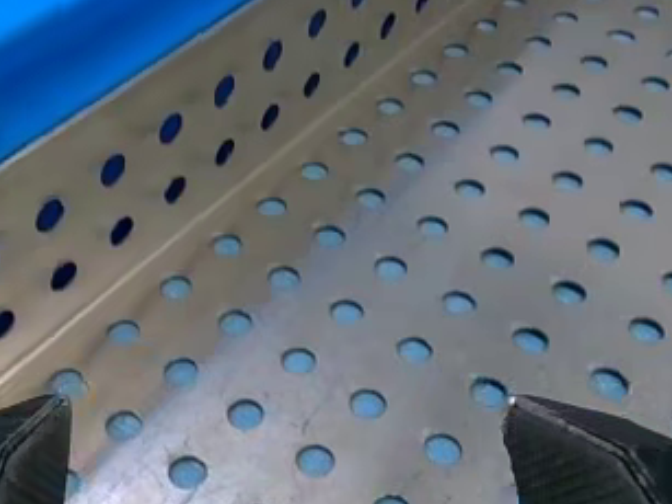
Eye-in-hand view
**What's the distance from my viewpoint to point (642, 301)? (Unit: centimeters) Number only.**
18

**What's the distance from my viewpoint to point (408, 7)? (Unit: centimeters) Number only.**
23

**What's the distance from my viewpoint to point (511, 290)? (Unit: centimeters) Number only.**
18

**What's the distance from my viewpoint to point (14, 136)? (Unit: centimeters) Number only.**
13

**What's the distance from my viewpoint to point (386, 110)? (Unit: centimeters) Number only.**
22

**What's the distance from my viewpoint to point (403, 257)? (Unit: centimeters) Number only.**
19

